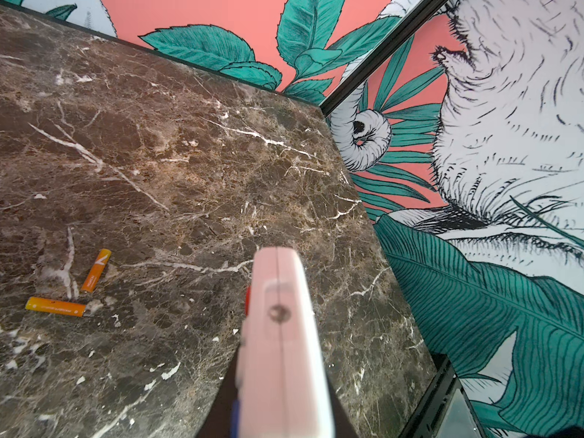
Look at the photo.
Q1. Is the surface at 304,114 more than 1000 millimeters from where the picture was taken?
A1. no

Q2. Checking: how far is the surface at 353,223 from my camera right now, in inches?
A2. ~24.7 inches

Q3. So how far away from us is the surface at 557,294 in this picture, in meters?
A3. ~0.523 meters

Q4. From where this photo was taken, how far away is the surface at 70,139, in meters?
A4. ~0.280 meters

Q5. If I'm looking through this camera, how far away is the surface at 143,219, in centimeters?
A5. ~30.3 centimeters

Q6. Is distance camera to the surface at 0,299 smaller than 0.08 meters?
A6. no

